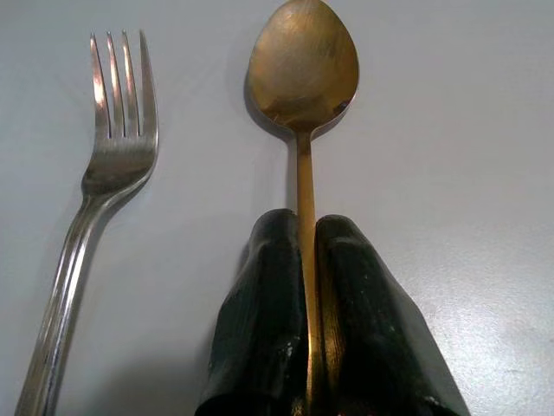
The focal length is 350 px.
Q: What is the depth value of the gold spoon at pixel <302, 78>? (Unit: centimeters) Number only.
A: 12.9
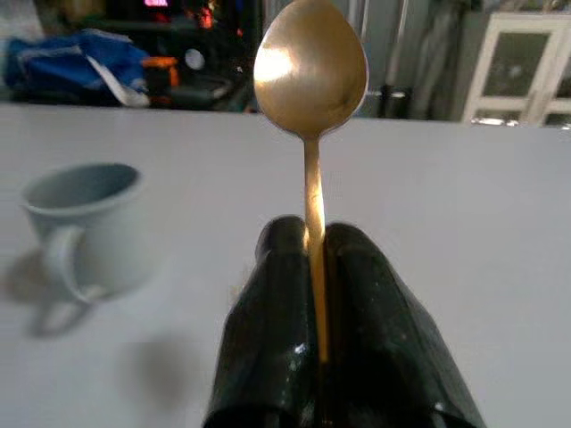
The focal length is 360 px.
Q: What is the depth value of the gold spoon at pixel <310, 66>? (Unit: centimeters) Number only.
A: 12.9
